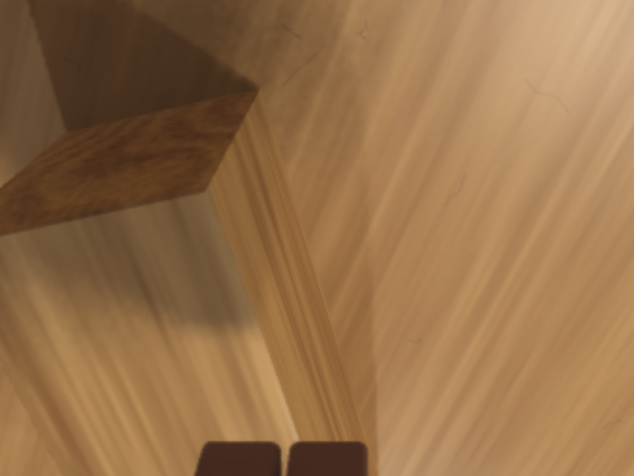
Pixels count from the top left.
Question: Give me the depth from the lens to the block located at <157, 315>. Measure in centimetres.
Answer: 12 centimeters.

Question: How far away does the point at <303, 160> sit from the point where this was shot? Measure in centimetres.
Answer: 16 centimeters.

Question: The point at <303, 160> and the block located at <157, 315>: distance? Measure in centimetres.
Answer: 6 centimeters.

